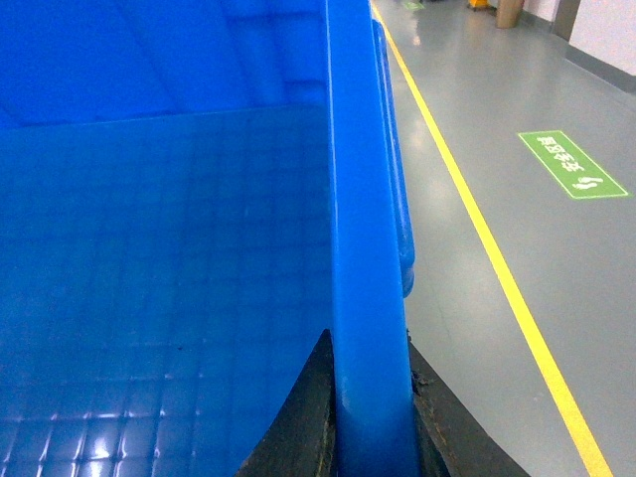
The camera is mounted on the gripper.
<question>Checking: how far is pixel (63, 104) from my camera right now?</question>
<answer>approx. 310 mm</answer>
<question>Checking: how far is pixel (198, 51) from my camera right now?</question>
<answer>approx. 262 mm</answer>
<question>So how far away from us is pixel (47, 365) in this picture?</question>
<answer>approx. 250 mm</answer>
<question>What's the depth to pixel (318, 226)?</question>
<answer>approx. 277 mm</answer>
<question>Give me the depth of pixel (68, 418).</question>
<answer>approx. 235 mm</answer>
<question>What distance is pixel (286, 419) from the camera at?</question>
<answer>approx. 72 mm</answer>
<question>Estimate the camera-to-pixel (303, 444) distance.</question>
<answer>approx. 67 mm</answer>
